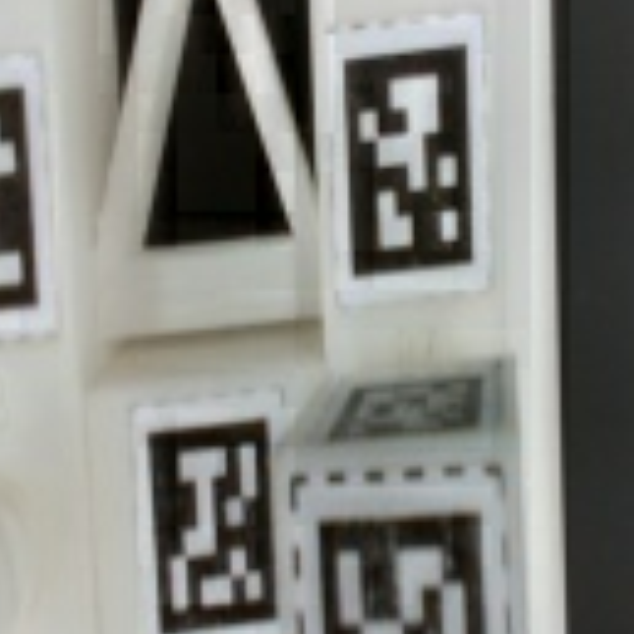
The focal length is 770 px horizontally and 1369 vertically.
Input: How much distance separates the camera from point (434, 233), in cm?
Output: 13 cm.
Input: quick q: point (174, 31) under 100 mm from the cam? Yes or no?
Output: No.
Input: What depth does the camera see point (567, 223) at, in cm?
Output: 22 cm.
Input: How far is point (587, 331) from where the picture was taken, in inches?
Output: 9 in.
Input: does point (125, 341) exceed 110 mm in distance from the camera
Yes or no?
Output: Yes.
